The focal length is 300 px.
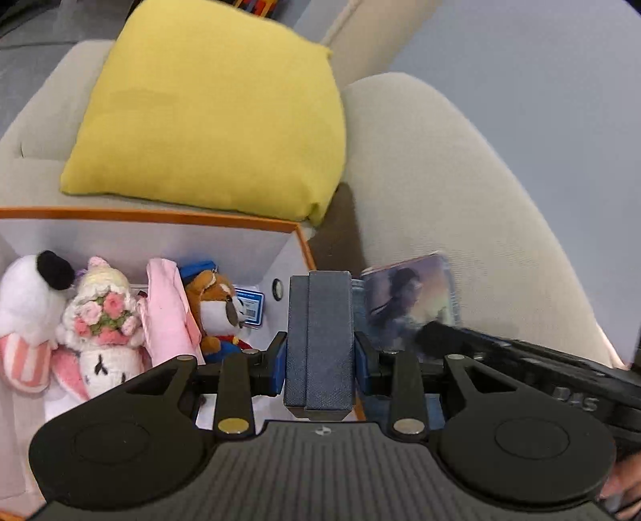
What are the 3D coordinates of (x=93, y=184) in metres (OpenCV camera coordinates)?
(-0.257, -0.099, 0.251)

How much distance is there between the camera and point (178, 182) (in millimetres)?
296

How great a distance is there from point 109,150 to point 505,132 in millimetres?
694

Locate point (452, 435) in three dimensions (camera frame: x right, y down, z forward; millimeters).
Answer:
(28, 35, 55)

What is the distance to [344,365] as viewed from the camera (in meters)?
0.129

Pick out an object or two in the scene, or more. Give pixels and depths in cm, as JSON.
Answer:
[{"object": "dark blue box", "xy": [319, 337], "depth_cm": 13.6}]

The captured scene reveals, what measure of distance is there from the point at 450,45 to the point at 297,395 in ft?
2.965

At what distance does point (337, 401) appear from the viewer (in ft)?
0.400

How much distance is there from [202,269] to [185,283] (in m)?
0.019

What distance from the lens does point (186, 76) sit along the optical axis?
0.296 meters

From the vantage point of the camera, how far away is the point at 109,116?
249 mm

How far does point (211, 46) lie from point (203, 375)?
43.5cm

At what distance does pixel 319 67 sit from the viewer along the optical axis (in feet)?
1.407

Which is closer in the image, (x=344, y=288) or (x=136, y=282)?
(x=344, y=288)

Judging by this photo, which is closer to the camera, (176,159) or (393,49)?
(176,159)

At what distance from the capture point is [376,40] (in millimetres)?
1477

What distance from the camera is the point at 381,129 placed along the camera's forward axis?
1.645ft

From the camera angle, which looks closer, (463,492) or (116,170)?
(463,492)
